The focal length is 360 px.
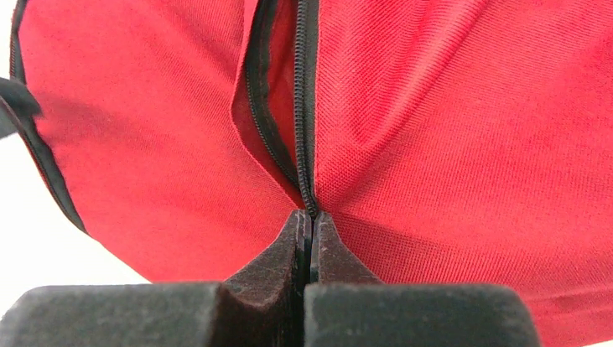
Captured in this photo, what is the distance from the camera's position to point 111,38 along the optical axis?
0.745 feet

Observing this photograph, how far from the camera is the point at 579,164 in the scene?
15.1 centimetres

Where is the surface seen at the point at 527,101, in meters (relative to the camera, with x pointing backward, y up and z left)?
(-0.147, 0.030, -0.094)

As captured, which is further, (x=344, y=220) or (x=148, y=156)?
(x=148, y=156)

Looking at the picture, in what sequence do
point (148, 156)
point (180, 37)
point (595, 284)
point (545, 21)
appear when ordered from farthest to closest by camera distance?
point (148, 156) > point (180, 37) > point (595, 284) > point (545, 21)

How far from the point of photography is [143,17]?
0.707ft

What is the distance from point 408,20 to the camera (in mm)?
144

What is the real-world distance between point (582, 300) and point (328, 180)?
0.488 ft

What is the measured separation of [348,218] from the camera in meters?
0.167

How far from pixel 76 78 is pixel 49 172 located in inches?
3.09

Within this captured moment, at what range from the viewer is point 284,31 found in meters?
0.179

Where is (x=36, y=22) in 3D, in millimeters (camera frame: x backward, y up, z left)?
(-236, 95, 169)

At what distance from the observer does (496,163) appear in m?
0.152

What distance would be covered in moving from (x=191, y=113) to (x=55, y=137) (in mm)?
115

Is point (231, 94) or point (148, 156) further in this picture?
point (148, 156)

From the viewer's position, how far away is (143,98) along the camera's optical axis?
0.751 feet

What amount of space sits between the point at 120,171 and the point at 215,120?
3.42 inches
